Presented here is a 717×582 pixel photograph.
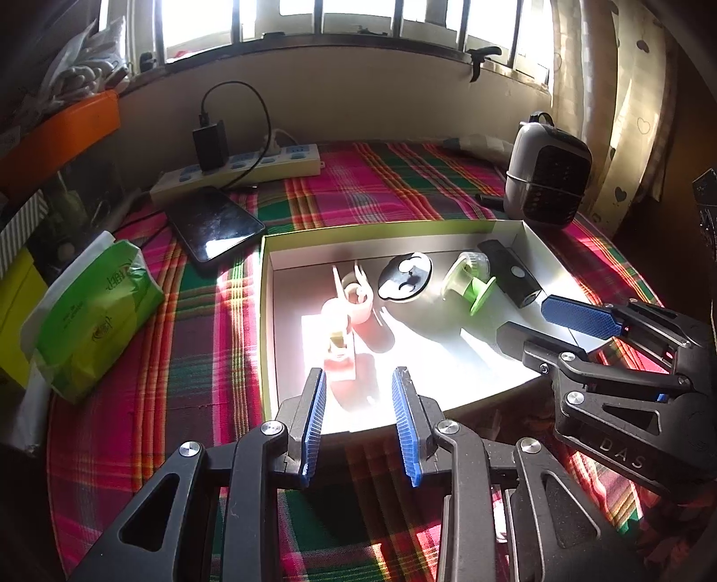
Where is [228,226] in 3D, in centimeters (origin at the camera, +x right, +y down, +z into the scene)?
(-12.9, -7.8, 24.6)

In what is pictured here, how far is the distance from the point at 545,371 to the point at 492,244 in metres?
0.147

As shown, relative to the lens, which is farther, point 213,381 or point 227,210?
point 227,210

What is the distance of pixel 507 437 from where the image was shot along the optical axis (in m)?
0.138

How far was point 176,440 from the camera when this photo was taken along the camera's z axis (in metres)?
0.127

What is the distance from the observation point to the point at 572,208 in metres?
0.258

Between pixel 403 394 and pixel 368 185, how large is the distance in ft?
0.968

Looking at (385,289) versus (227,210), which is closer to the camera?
(385,289)

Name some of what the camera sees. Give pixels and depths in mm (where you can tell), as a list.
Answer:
- small fan heater (546, 175): 233 mm
- shallow white cardboard box (268, 313)
- clear tape roll (478, 261)
- black round disc (405, 278): 193 mm
- power strip (251, 170): 313 mm
- black remote (511, 278): 196 mm

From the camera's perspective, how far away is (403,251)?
231mm

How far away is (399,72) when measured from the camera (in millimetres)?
361

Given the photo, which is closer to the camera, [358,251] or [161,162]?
[358,251]

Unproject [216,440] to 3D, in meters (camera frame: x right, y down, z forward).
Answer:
(-0.083, 0.079, 0.132)

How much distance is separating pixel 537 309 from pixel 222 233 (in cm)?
29.7

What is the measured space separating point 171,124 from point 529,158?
53.0 centimetres

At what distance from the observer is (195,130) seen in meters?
0.266

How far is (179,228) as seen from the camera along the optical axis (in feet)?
0.807

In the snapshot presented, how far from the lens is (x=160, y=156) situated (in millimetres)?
344
